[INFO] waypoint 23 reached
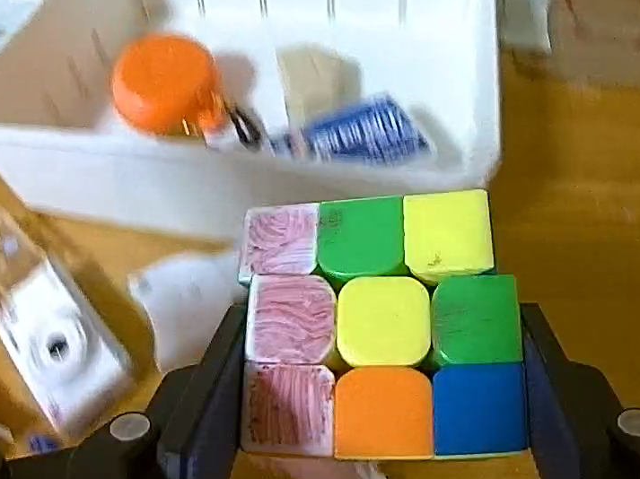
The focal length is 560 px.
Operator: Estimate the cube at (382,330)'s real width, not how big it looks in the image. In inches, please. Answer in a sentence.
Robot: The cube at (382,330) has a width of 0.7 inches.
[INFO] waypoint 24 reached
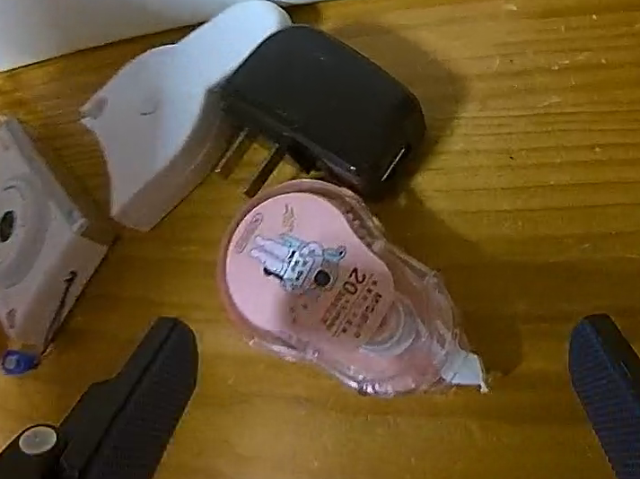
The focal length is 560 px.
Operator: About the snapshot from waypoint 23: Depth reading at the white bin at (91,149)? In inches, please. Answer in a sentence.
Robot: Relative to the camera, the white bin at (91,149) sits at a depth of 9.8 inches.
